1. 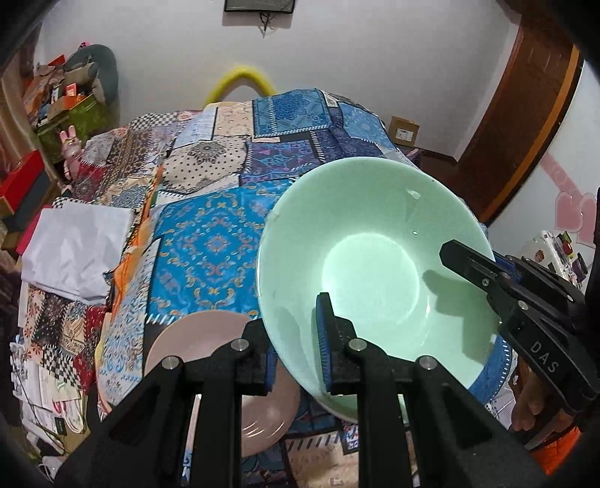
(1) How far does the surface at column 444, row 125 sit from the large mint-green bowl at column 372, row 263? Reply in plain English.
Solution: Close to 227.5 cm.
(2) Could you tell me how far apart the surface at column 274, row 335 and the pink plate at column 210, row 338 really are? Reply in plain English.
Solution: roughly 17.0 cm
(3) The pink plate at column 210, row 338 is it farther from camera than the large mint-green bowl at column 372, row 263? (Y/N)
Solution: Y
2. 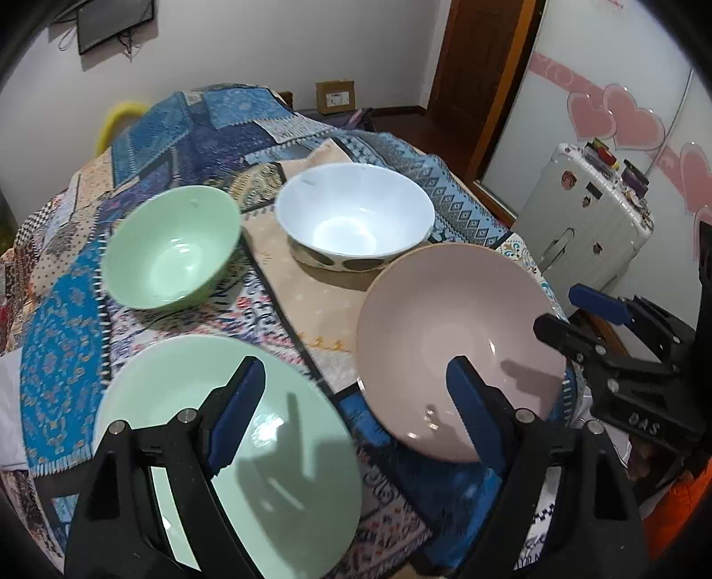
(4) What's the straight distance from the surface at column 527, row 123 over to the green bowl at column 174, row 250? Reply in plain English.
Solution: 127.5 cm or so.
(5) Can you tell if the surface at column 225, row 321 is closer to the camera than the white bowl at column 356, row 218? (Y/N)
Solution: Y
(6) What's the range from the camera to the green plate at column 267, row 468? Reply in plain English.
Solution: Approximately 14.0 cm.
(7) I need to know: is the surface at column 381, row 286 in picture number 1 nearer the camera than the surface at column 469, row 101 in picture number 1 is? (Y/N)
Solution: Y
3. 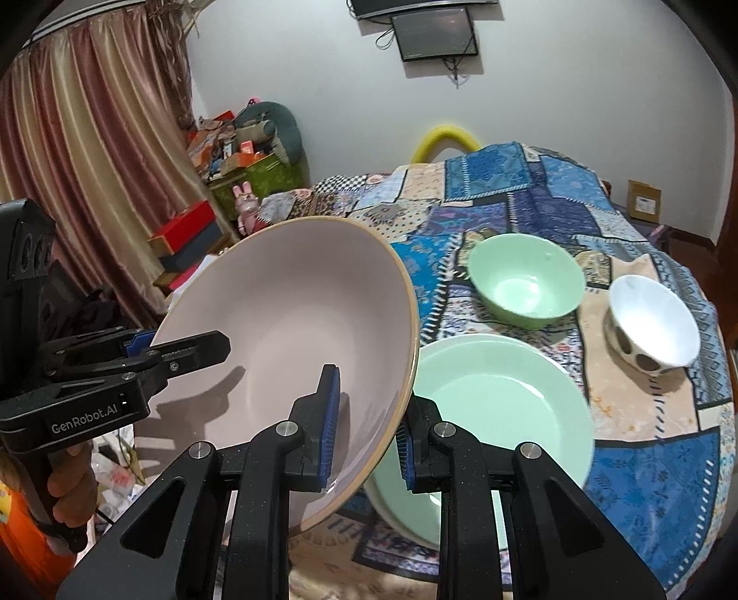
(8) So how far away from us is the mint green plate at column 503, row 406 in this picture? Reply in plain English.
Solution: The depth is 21.6 cm.
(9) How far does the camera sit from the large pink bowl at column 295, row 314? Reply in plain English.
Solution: Approximately 16.4 cm.
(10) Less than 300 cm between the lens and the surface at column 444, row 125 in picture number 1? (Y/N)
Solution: Y
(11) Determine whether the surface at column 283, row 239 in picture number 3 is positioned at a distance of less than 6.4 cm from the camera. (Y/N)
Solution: N
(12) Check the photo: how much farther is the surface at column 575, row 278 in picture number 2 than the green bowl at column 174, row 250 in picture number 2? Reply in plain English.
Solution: 37.8 cm, approximately.
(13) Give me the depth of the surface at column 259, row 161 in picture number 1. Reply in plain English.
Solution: That's 54.5 cm.
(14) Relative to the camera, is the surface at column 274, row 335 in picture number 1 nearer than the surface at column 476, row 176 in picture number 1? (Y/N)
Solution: Y
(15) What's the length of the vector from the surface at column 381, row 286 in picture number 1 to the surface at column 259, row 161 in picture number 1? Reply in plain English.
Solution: That's roughly 48.8 cm.
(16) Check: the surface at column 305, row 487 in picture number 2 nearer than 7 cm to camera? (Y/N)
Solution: N
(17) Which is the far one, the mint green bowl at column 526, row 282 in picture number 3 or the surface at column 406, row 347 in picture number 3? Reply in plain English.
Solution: The mint green bowl at column 526, row 282 in picture number 3 is further.
